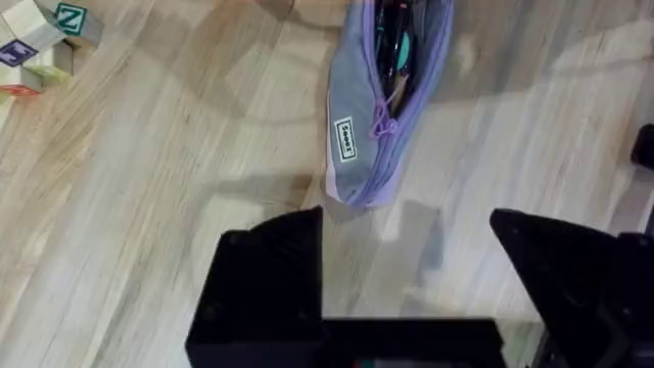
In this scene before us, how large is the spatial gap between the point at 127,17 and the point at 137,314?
1.025 feet

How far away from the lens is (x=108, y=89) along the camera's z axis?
39.3 centimetres

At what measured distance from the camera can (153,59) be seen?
397mm

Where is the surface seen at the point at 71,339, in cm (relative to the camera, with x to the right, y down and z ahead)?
(-25.6, 15.4, 37.6)

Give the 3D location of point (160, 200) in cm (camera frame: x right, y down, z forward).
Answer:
(-17.0, 1.4, 38.8)

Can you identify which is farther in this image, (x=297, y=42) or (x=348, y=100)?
(x=297, y=42)

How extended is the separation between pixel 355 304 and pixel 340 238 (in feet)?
0.228

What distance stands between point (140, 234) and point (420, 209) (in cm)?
29.5

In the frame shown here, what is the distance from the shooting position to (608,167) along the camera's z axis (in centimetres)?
40.8

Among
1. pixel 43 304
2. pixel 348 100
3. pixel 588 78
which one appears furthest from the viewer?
pixel 588 78

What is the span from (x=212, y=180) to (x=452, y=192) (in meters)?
0.256

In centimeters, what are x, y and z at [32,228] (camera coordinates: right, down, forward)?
(-30.0, 4.2, 38.2)

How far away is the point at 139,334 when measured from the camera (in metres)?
0.379

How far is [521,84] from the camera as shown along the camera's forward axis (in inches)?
16.13

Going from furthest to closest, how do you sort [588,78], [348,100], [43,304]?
[588,78] > [43,304] > [348,100]

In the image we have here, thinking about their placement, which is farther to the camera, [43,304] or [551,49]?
[551,49]

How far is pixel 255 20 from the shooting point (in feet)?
1.324

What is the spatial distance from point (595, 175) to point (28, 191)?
60.3 centimetres

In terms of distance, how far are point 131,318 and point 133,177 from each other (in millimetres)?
144

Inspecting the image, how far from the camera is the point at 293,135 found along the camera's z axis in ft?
1.304

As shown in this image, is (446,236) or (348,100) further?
(446,236)

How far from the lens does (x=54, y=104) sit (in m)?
0.390

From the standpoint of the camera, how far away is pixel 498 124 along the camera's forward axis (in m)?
0.406
